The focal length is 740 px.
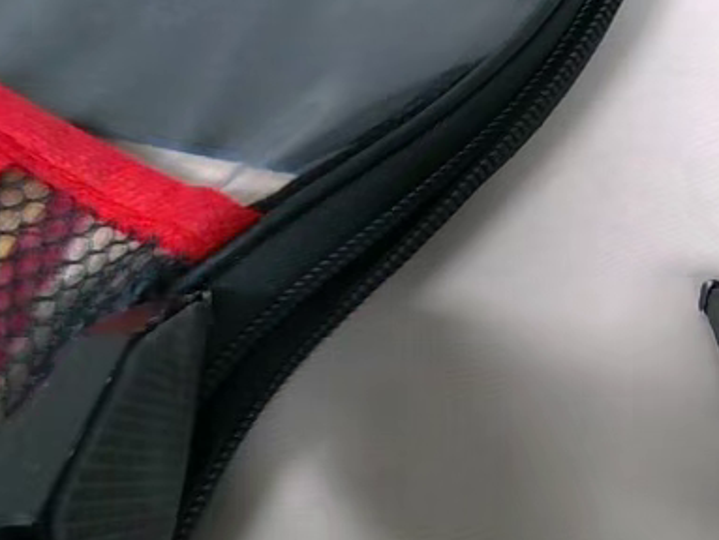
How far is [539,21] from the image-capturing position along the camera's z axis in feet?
0.339

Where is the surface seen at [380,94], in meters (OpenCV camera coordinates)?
(0.003, -0.026, 0.108)

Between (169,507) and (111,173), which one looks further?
(111,173)

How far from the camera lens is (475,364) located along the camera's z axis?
107mm

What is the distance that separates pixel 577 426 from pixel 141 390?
0.191 ft

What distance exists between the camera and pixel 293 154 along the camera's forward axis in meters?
0.109

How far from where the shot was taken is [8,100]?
0.131 meters

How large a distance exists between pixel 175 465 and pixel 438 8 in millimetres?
75

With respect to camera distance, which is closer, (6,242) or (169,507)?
(169,507)

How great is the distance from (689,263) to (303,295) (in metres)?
0.055

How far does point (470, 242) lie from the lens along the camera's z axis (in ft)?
0.369

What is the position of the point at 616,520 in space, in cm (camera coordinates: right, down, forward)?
(3.3, 3.2, 9.6)

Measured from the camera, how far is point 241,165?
112 millimetres

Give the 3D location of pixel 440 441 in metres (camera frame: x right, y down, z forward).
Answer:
(0.011, 0.024, 0.105)

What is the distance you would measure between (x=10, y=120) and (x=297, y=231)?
0.062 metres

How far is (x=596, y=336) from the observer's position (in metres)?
0.104

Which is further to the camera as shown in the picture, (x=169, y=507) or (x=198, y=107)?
(x=198, y=107)

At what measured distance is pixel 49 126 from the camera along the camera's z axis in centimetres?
12.5

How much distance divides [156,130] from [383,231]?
0.145 feet

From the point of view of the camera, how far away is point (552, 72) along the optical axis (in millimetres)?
104
